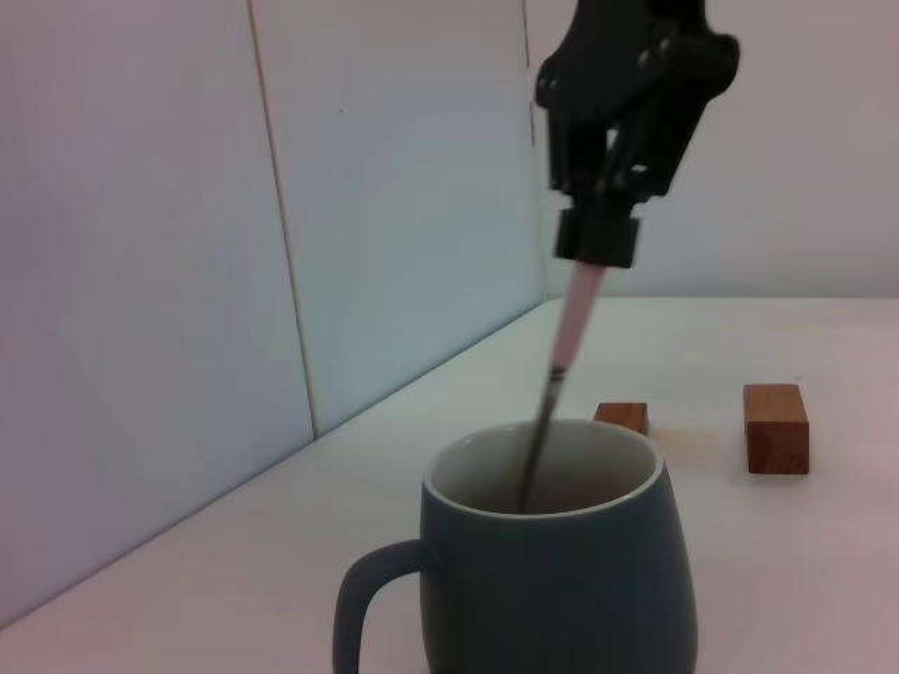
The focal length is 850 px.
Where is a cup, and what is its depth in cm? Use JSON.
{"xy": [544, 562], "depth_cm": 24.7}
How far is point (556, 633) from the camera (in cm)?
24.7
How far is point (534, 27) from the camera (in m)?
0.813
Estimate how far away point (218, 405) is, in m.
0.494
